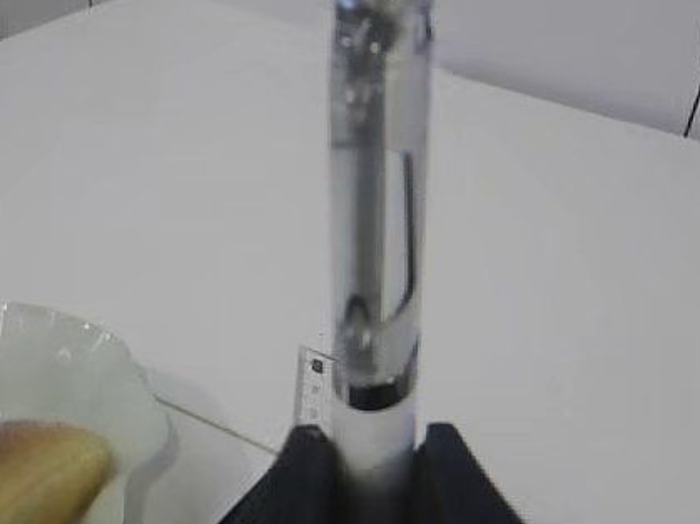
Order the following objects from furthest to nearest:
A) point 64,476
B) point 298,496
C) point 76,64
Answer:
point 76,64
point 64,476
point 298,496

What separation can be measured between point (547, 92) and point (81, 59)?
522mm

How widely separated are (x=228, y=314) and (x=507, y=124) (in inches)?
16.63

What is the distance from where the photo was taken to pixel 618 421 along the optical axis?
0.509m

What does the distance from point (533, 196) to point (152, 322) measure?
0.362 m

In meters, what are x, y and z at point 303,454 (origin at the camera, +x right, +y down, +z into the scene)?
(-0.006, 0.025, 0.105)

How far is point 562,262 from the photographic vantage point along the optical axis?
25.65 inches

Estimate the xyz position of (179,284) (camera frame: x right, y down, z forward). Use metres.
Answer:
(-0.123, 0.016, 0.597)

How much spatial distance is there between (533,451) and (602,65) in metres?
0.545

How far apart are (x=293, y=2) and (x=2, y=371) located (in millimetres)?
704

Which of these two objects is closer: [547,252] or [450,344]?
[450,344]

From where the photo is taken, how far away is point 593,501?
0.455 m

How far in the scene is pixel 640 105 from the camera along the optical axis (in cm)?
88.8

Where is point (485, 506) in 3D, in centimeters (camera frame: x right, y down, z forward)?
(1.5, 2.7, 9.1)

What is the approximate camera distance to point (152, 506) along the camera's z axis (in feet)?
1.440

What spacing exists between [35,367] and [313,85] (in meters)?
0.521

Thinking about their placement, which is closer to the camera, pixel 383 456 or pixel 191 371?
pixel 383 456

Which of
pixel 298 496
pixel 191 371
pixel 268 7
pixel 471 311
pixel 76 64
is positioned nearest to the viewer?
pixel 298 496

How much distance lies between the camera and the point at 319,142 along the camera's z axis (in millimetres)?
796

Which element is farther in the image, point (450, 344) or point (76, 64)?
point (76, 64)

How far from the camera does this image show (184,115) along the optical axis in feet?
2.705

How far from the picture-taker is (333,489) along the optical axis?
4.17 inches

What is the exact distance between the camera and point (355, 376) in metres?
0.105
